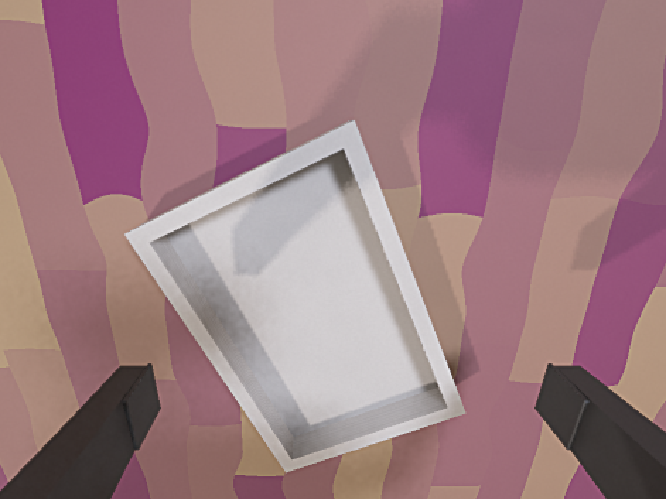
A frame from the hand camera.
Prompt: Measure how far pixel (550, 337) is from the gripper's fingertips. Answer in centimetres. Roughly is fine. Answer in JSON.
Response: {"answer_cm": 9}

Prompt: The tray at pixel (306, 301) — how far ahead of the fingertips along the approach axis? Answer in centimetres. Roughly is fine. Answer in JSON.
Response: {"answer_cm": 4}

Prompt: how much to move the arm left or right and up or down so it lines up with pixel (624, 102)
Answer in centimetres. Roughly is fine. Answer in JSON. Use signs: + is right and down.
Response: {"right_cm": 8, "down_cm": -7}

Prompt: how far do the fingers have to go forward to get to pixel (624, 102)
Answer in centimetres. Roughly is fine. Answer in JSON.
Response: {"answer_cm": 4}

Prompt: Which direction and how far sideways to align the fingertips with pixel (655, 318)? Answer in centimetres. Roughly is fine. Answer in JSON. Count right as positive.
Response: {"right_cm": 12}

